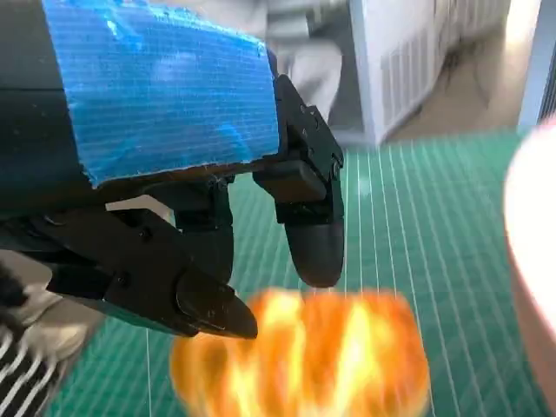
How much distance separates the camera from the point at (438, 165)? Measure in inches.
Roughly 11.4 inches.

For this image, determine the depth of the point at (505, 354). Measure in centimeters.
I'd say 15.8 centimeters.

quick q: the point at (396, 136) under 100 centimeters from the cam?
No

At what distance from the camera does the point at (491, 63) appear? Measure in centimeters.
Maybe 208.1 centimeters.

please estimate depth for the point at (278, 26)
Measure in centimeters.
Depth: 117.0 centimeters.

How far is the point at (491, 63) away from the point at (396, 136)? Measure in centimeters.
Just about 99.4 centimeters.

